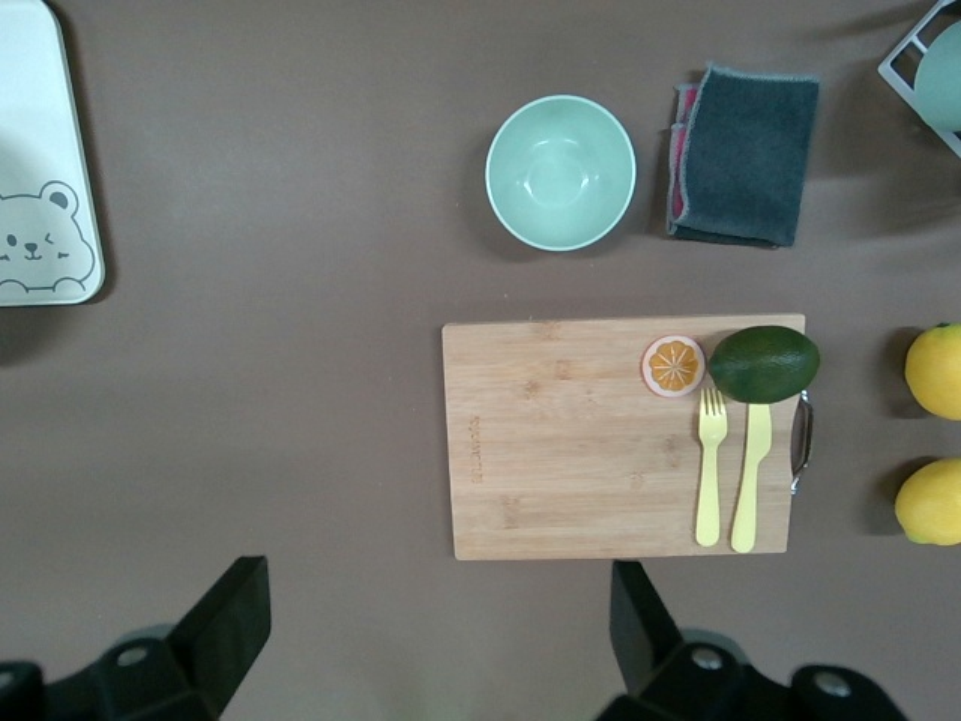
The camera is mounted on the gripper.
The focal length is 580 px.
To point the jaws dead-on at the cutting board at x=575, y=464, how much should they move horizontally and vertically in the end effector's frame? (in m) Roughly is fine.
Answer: 0.10 meters right, then 0.08 meters down
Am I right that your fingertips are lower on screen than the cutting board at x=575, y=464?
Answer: yes
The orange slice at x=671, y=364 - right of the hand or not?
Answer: yes
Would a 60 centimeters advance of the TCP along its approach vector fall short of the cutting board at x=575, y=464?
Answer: no
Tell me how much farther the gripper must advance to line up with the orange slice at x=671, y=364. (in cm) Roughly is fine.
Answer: 37 centimeters
